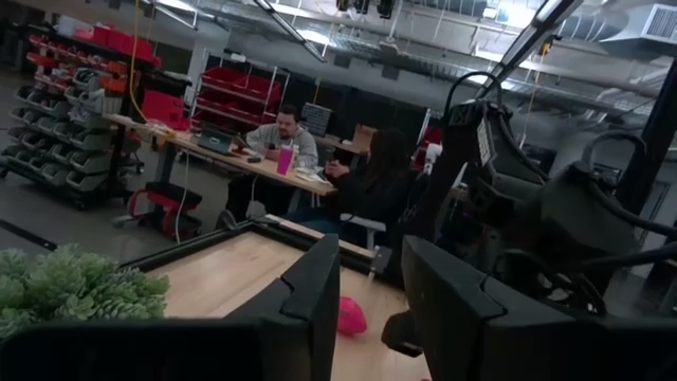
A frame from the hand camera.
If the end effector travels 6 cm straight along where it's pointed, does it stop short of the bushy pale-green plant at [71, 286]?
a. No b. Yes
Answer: b. Yes
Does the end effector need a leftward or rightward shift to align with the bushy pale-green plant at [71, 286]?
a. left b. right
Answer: a. left
